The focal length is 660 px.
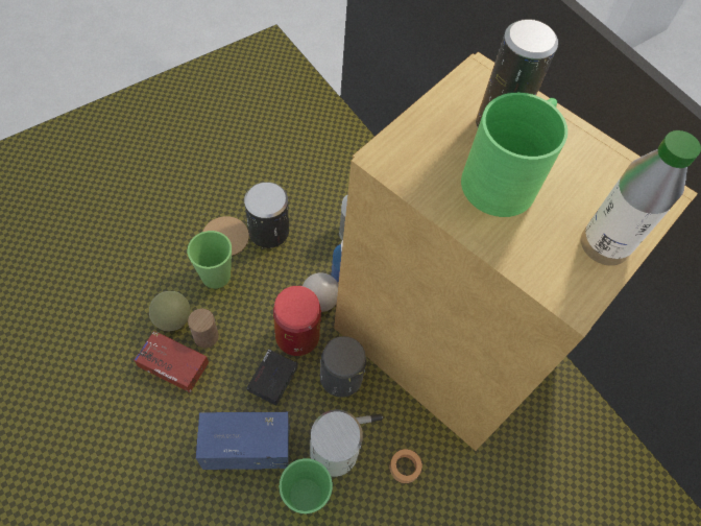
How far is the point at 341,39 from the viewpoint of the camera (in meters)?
2.568

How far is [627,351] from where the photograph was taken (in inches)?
52.40

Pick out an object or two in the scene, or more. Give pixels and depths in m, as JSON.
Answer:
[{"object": "can", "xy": [267, 214], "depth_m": 1.113}, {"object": "jar", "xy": [342, 366], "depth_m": 1.000}, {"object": "mug", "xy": [507, 172], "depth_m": 0.647}]

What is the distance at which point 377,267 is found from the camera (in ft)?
2.844

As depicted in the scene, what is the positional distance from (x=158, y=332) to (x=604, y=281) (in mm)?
734

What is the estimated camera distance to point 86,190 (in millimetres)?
1244

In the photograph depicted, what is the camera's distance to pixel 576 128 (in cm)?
77.8

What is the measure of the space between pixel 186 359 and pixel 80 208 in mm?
383

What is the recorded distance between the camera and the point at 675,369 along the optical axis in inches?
48.71

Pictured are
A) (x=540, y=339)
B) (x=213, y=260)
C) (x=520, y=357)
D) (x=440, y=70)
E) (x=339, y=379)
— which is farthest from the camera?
(x=440, y=70)

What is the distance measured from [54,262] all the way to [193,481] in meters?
0.467

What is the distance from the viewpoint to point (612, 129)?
1082 mm

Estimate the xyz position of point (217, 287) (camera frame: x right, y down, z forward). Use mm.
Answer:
(-233, 43, 1159)

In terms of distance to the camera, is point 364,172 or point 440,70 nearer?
point 364,172

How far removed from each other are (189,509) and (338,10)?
216.1 centimetres

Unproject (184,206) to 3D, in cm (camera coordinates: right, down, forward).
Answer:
(-31.2, -10.6, 124.1)

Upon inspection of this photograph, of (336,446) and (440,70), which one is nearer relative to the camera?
(336,446)

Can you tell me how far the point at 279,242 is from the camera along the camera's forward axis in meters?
1.197
